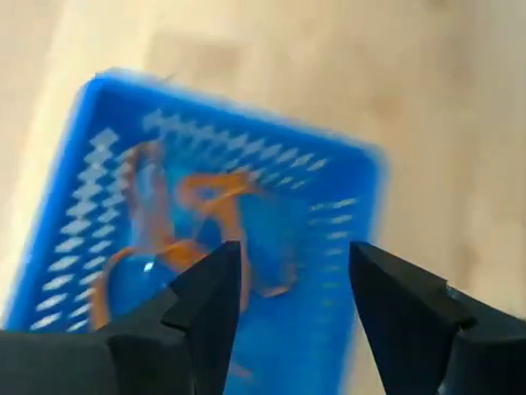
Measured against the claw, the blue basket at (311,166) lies right.
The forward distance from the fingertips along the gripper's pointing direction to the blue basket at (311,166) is two inches.
